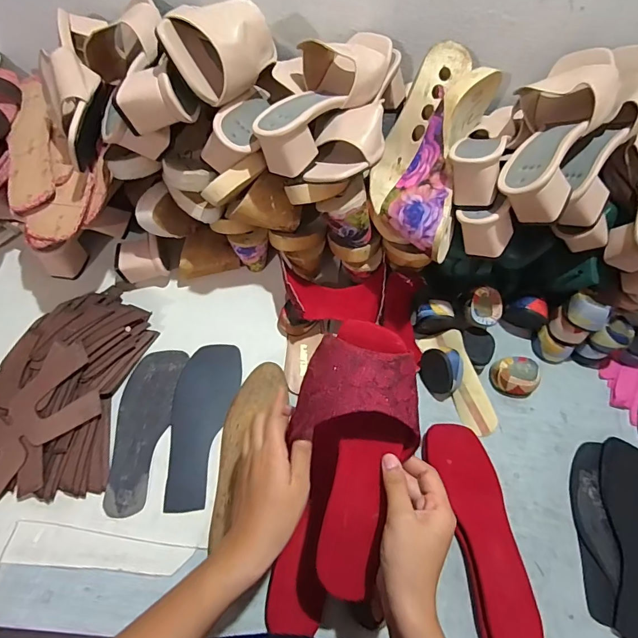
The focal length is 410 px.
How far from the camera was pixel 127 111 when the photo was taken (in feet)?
1.310

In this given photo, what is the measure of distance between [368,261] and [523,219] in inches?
8.27

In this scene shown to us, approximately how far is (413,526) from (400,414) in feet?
0.274

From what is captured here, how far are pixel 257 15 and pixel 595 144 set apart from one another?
410 mm

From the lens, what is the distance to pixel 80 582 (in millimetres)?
469

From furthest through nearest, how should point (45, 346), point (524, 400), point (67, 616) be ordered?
point (524, 400) → point (45, 346) → point (67, 616)

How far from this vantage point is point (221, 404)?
563 mm

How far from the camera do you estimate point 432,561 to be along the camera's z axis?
1.093 ft

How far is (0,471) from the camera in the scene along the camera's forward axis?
492 mm

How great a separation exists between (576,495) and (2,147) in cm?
86.6

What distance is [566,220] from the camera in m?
0.498

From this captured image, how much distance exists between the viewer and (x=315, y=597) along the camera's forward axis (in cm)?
46.2

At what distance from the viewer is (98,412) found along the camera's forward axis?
0.531m

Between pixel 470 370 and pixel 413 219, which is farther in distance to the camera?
pixel 470 370

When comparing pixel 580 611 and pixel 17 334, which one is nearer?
pixel 580 611

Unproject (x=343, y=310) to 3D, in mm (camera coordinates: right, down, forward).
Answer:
(36, -14, 587)

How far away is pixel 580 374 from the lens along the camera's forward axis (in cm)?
62.3

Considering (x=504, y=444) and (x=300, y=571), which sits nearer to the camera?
(x=300, y=571)

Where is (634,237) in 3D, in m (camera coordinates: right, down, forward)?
(0.375, -0.098, 0.482)

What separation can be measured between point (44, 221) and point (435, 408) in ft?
1.809

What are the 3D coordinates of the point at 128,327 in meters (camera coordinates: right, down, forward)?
(-0.258, 0.009, 0.568)

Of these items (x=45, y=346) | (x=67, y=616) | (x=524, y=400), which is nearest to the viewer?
(x=67, y=616)

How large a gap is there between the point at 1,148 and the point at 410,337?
0.610 m
